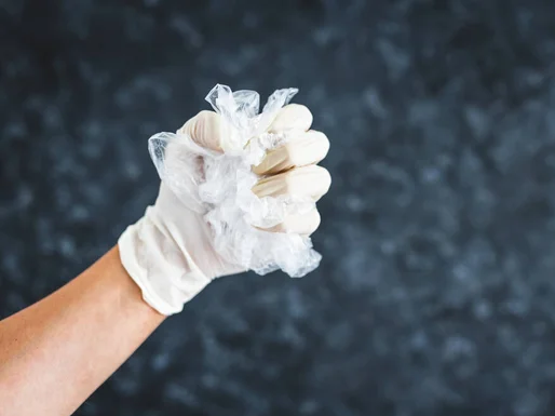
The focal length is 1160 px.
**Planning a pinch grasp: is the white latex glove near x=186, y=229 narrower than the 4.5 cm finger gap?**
no

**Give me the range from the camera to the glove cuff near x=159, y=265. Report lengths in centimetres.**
77.9

